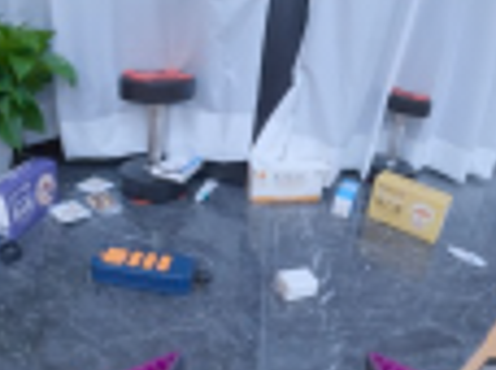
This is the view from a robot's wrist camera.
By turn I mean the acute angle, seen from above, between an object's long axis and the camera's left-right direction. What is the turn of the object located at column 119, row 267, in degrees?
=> 1
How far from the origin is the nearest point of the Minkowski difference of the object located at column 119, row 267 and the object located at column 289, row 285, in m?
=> 0.127
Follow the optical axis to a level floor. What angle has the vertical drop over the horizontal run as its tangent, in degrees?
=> 24
